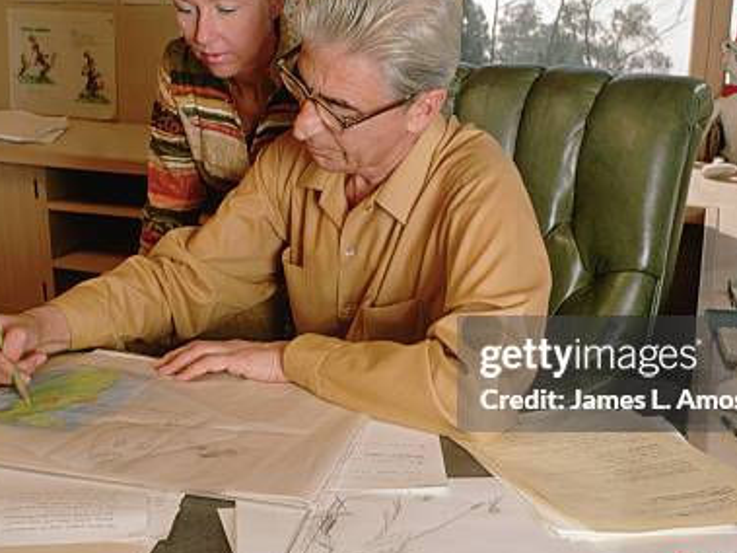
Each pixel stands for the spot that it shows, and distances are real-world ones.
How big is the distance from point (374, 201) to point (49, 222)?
6.18 ft

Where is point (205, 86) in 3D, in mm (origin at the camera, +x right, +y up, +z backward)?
(-298, 345, -1761)

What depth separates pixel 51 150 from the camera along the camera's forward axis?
2.88 m

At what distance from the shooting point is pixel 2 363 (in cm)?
120

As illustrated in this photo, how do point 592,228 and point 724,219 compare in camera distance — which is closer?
point 592,228

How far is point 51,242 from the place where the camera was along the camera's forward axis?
9.79 ft

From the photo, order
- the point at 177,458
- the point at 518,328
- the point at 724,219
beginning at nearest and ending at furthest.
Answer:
1. the point at 177,458
2. the point at 518,328
3. the point at 724,219

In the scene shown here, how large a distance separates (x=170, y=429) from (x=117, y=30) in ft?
7.96

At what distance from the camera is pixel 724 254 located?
80.7 inches

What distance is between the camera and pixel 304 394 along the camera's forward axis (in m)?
1.19

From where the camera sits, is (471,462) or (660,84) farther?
(660,84)

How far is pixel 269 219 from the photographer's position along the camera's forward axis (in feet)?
4.96

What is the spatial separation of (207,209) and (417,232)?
65 cm

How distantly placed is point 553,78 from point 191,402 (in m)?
0.93

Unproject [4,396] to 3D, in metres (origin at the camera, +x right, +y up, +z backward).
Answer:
(-0.44, -0.14, -1.18)

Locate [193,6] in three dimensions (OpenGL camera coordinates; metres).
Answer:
(-0.28, 0.43, -1.54)

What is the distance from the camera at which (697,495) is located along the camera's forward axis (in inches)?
38.4

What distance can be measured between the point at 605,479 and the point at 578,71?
37.2 inches

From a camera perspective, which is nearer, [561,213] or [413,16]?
[413,16]

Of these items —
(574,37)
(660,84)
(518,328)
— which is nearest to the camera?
(518,328)

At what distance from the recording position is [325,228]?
143 centimetres

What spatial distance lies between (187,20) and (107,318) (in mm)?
507

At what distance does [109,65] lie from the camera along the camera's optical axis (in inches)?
128
